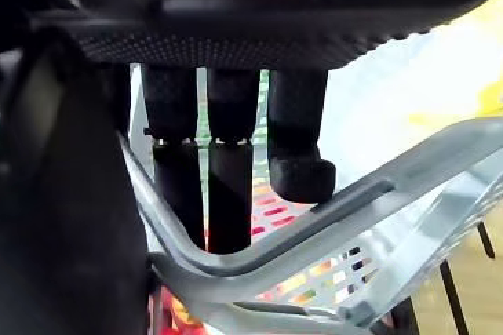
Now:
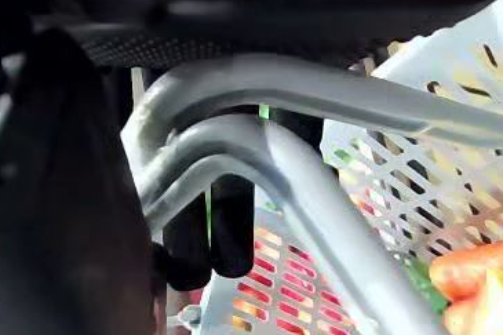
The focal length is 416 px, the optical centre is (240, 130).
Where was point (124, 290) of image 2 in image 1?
on the gripper
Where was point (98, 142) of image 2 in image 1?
on the gripper
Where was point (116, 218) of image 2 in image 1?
on the gripper
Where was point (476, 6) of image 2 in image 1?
on the gripper
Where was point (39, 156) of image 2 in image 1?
on the gripper
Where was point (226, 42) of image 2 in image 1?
on the gripper
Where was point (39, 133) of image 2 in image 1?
on the gripper
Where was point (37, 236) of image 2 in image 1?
on the gripper
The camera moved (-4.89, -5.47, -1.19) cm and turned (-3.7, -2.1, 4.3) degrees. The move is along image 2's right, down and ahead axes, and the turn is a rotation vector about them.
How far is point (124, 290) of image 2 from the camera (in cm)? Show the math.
Match in image 1: it moves with the camera, so can't triangulate
Depth ≈ 6.9 cm
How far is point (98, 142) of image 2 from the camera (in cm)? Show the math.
Match in image 1: it moves with the camera, so can't triangulate
Depth ≈ 5.8 cm
